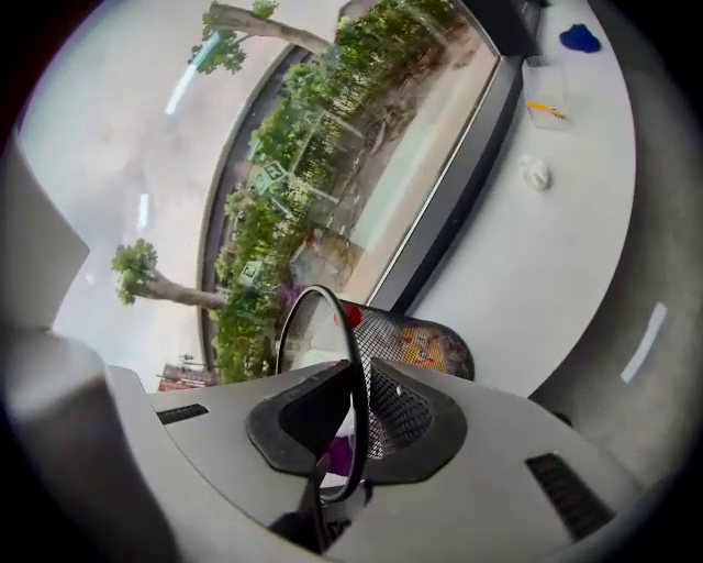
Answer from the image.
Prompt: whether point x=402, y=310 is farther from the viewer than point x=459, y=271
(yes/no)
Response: yes

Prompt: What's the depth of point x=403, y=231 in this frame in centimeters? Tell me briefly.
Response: Roughly 34.6 cm from the viewpoint.

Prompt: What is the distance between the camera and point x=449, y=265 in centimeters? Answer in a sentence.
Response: Its depth is about 28.8 cm.

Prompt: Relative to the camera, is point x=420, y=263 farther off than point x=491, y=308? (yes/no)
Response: yes

